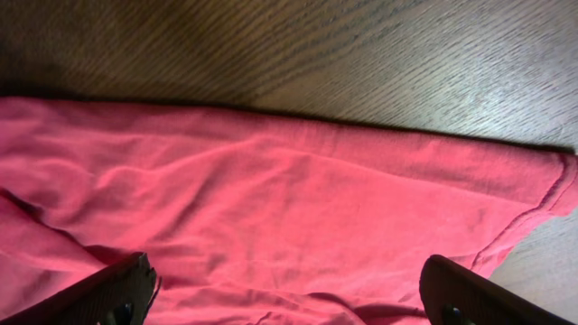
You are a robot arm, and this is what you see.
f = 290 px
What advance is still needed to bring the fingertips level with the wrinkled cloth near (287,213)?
Along the tool axis, the wrinkled cloth near (287,213) sits beyond the tool tip by 9.1 cm.
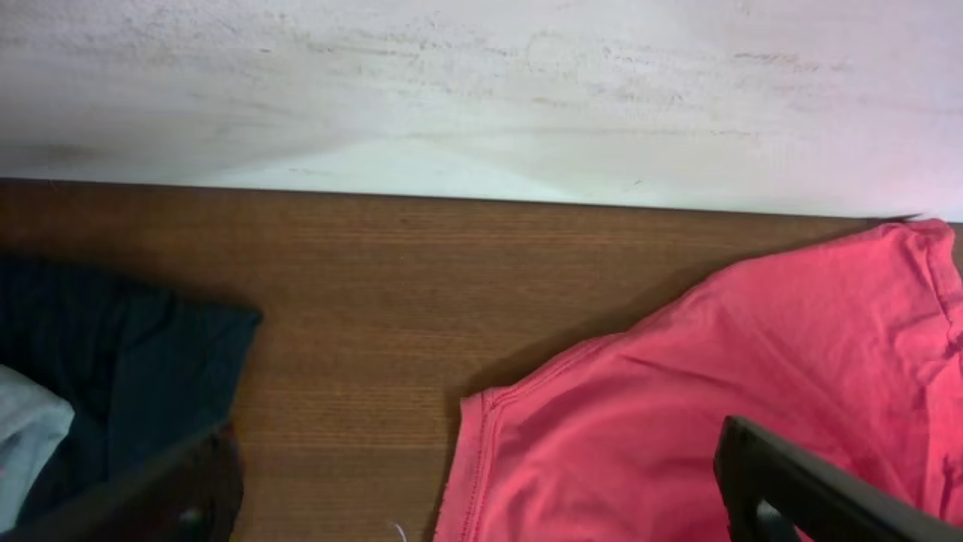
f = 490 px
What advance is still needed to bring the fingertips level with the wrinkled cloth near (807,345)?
Along the tool axis, the wrinkled cloth near (807,345) sits beyond the tool tip by 19.1 cm.
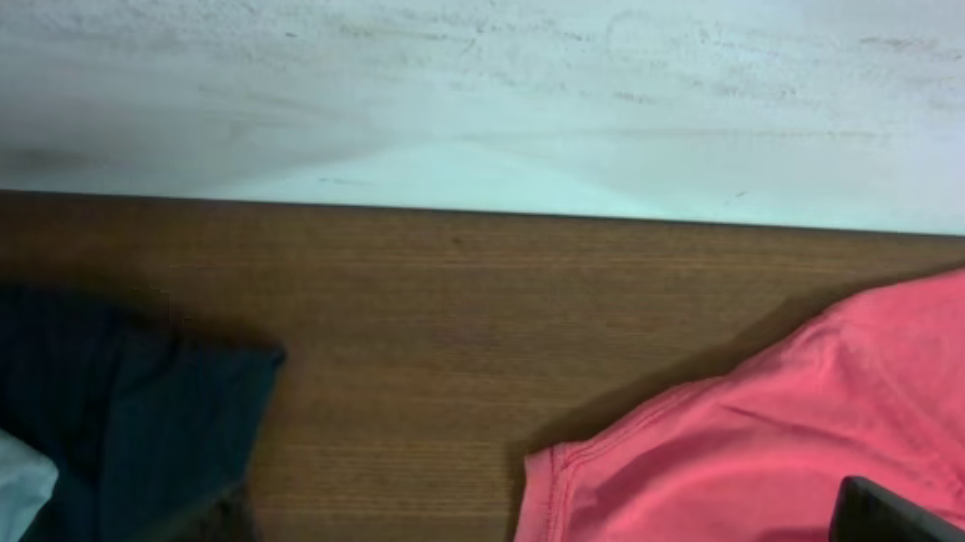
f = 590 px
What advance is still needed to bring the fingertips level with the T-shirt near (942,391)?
Along the tool axis, the T-shirt near (942,391) sits beyond the tool tip by 19.0 cm.
